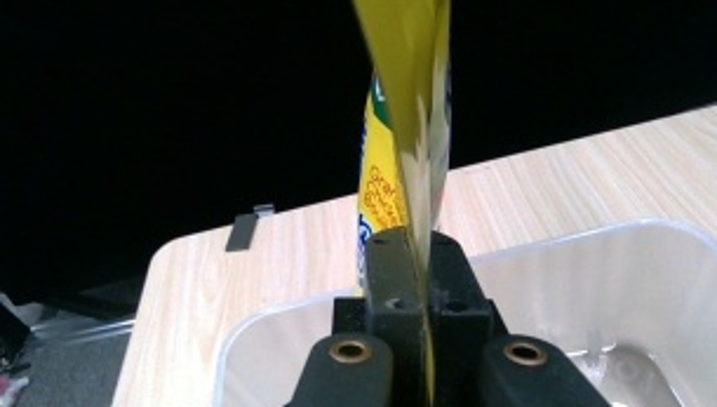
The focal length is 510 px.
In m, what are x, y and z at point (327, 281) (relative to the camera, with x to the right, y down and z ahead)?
(-0.023, 0.060, 0.389)

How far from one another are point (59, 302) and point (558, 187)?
1220 mm

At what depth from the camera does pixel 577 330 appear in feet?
0.948

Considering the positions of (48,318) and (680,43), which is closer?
(680,43)

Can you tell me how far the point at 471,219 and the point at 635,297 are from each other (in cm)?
15.2

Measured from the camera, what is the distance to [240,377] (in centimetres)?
25.1

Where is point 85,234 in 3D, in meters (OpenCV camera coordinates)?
(-0.567, 0.064, 1.054)

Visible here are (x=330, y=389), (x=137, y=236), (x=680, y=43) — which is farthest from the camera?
(x=137, y=236)

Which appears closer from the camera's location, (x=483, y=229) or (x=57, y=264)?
(x=483, y=229)

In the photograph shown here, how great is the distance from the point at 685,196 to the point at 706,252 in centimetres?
17.3

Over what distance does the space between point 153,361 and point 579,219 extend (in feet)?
1.088

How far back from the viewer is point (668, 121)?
0.444 meters

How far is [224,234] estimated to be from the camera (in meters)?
0.461

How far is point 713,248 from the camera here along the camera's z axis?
0.738 ft

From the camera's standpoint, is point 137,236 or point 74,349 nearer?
point 137,236

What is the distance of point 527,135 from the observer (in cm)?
96.3

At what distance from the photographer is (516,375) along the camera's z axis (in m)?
0.065

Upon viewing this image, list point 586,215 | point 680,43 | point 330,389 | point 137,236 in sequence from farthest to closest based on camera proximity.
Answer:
point 137,236 > point 680,43 > point 586,215 > point 330,389

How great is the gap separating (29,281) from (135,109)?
0.559m

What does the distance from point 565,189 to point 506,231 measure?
65 mm

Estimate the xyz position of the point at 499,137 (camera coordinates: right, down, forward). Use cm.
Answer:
(26.2, -12.1, 95.7)

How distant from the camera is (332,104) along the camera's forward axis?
2.902 ft

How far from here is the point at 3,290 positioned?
3.828 feet
